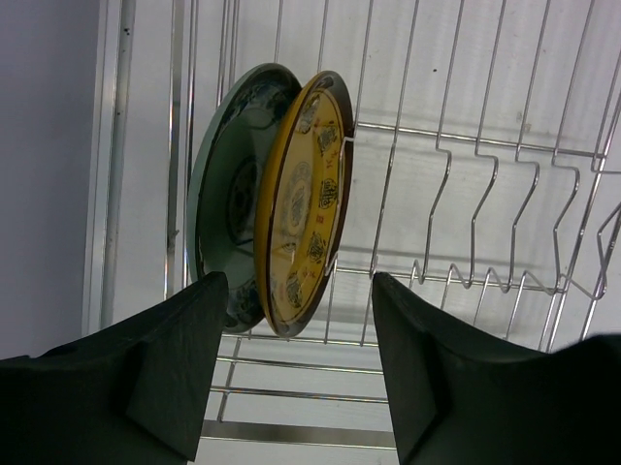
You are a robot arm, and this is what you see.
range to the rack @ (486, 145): 297 mm
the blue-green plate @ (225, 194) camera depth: 183 mm
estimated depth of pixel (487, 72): 284 mm
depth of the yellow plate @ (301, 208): 236 mm
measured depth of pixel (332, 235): 272 mm
